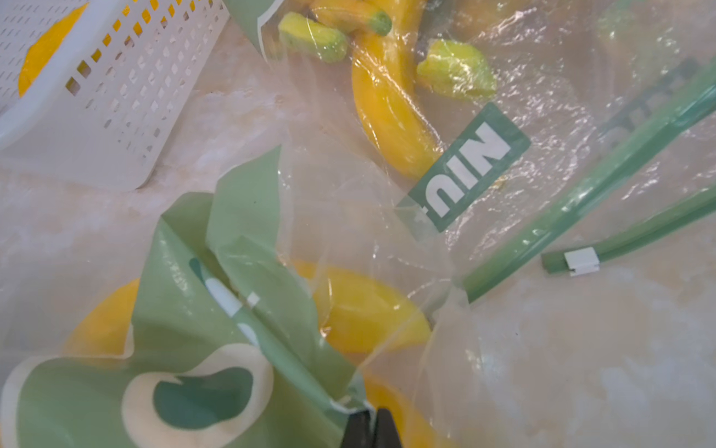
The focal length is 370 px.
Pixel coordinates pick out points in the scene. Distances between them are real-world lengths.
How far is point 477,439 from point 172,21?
0.297 metres

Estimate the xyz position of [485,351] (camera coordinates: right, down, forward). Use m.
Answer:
(0.067, 0.062, 0.189)

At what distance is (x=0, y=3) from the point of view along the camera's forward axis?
1.296 ft

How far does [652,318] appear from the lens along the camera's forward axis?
0.584ft

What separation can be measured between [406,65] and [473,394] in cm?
15.8

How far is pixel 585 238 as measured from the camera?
19.8 centimetres

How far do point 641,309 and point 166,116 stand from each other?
32.0 cm

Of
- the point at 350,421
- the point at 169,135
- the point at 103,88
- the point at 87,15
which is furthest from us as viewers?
the point at 169,135

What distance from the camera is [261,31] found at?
229 mm

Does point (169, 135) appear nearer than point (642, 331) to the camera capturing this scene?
No

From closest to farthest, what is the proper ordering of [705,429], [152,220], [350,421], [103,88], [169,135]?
[350,421] < [705,429] < [103,88] < [152,220] < [169,135]

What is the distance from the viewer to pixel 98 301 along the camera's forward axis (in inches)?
9.76

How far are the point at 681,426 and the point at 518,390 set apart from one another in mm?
71

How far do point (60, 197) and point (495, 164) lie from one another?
0.313m

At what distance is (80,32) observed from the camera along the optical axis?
0.614ft

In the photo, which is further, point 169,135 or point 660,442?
point 169,135

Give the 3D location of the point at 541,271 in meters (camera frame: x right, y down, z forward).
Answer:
(0.101, 0.024, 0.197)

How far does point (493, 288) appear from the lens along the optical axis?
19.9cm

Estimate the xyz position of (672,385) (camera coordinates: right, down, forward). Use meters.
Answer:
(0.149, 0.071, 0.166)

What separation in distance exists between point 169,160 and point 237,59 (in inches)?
3.76

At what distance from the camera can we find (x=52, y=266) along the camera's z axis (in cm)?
26.6

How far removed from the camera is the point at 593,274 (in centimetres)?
19.1

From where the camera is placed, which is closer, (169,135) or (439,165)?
(439,165)
